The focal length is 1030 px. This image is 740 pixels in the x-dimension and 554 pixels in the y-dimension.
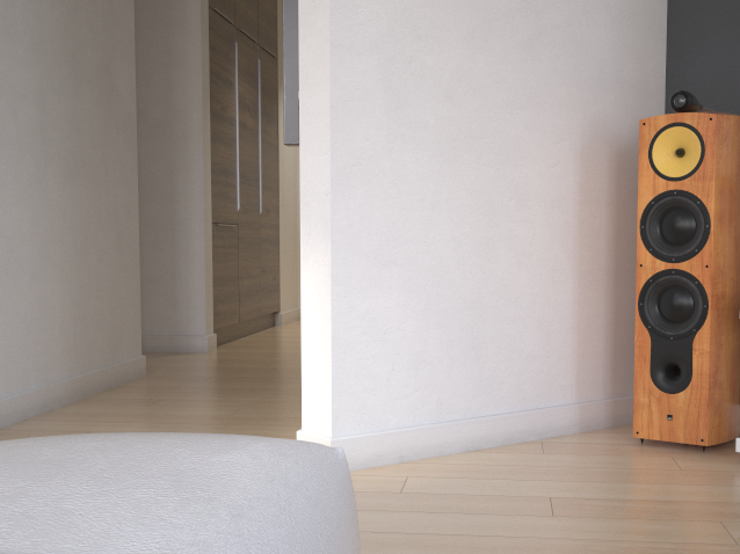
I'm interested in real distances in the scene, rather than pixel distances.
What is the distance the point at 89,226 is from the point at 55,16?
844mm

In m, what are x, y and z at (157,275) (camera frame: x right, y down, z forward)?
(-1.23, -0.01, 5.98)

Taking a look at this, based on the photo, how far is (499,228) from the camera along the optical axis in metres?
3.17

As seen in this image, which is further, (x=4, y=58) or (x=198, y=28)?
(x=198, y=28)

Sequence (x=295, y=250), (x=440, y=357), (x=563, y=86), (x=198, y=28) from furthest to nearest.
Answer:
(x=295, y=250) > (x=198, y=28) > (x=563, y=86) > (x=440, y=357)

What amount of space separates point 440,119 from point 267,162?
15.0 feet

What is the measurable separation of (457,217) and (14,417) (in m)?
1.74

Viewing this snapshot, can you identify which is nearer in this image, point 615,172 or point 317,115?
point 317,115

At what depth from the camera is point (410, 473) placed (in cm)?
280

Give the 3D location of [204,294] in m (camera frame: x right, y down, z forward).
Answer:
(-0.95, 0.11, 5.94)

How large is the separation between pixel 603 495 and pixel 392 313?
78 cm

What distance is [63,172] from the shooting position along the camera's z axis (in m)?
4.07

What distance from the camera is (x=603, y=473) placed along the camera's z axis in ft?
9.18

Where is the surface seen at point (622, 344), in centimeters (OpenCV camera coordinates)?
(87, 24, 354)

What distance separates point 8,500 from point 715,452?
2.66m

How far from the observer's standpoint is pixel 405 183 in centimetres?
295

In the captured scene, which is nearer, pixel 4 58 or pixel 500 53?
pixel 500 53

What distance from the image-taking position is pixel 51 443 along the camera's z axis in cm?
100

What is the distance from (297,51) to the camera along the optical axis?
2.95 m

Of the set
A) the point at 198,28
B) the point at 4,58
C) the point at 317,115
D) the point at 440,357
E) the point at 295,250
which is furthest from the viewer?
the point at 295,250

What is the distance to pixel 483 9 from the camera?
311 cm

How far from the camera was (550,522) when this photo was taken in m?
2.30

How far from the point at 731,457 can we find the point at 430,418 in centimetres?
89
